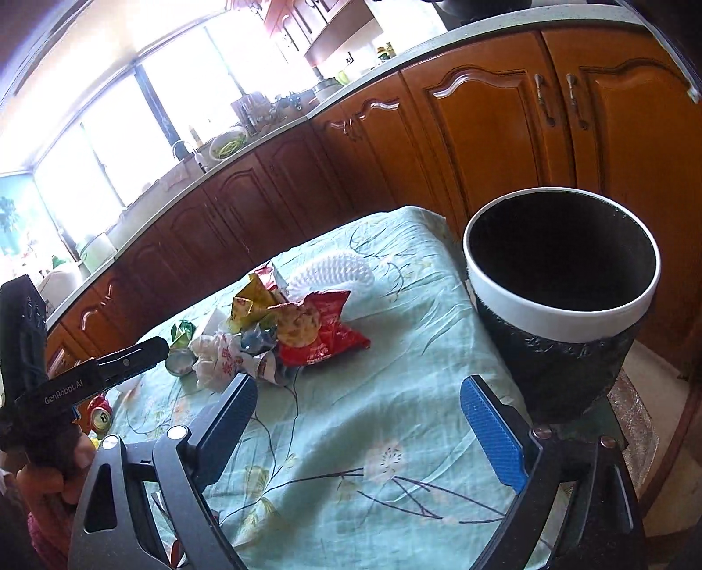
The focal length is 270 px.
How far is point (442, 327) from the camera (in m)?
0.21
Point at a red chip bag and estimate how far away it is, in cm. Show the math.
Position in the image: (313, 333)
Edge pixels: (307, 295), (326, 358)
Size in pixels = √((326 - 307)² + (358 - 295)²) = 66 px
Actual size ≈ 5.5 cm
Distance from the camera = focal length · actual size / size in pixels = 270 · 5.5 / 66 = 22.5 cm
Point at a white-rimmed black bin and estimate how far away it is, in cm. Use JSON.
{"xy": [564, 268], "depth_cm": 26.6}
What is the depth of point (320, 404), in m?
0.21
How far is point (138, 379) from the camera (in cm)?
40.5
